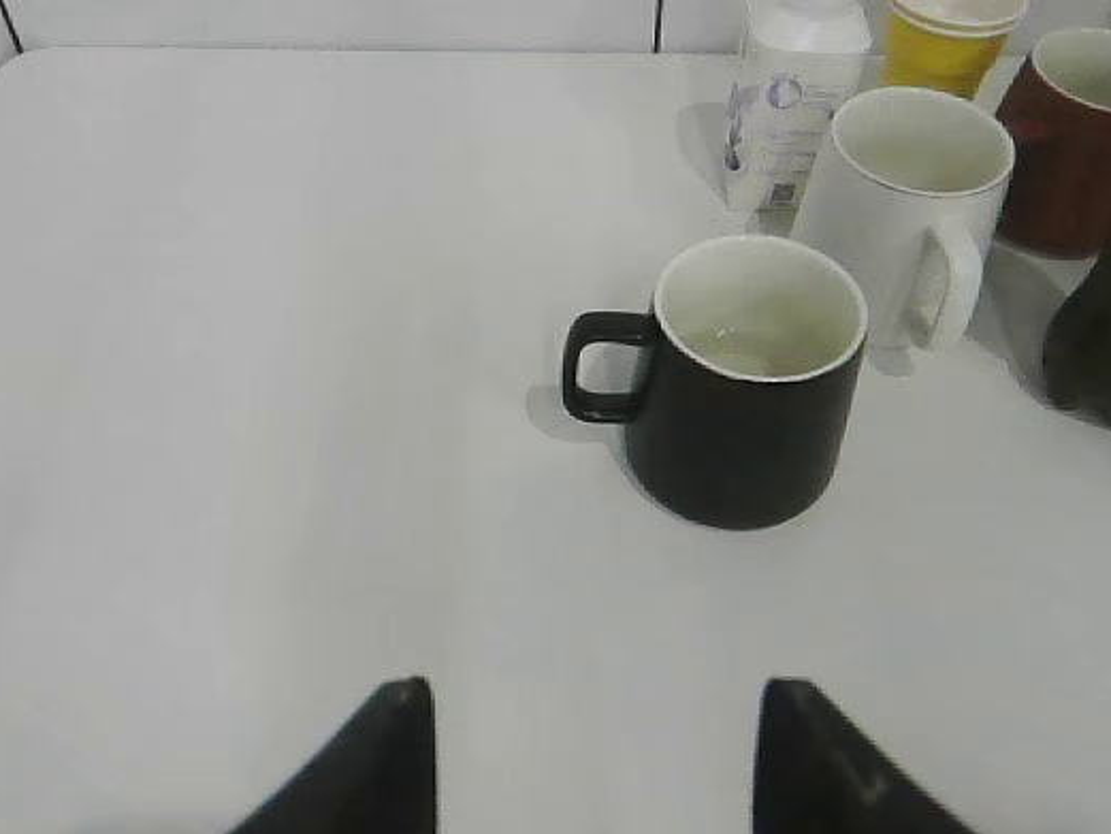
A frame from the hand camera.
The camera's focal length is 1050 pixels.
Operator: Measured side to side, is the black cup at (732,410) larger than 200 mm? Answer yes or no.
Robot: No
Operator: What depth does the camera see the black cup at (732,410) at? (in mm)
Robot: Approx. 375 mm
